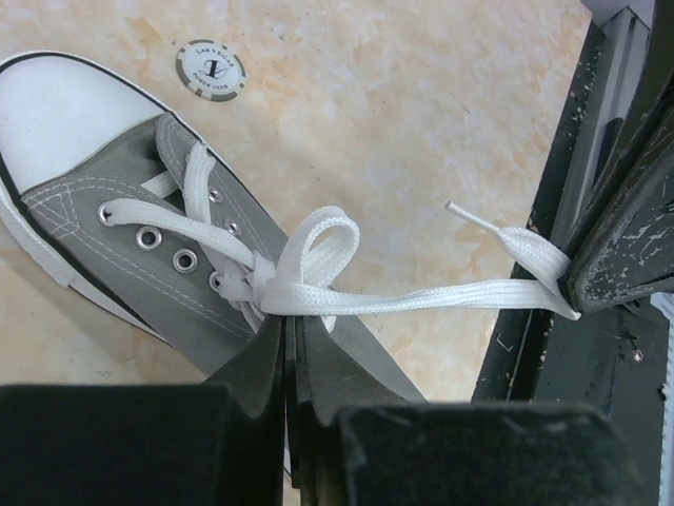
<question>If the shoe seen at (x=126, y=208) must end up exactly halfway across the photo, which way does it travel, left or right?</question>
<answer>right</answer>
<question>If the photo were rotated 360 degrees, which side would the shoe end up on, left or right?</question>
<answer>left</answer>
<question>Considering only the shoe and the round token seen at (x=210, y=69), is the shoe in the foreground or the background?</question>
<answer>the foreground</answer>
<question>To bring the round token seen at (x=210, y=69) and the gripper together by moving only the round token seen at (x=210, y=69), which way should it go in the camera view: right or left?</question>
<answer>right</answer>
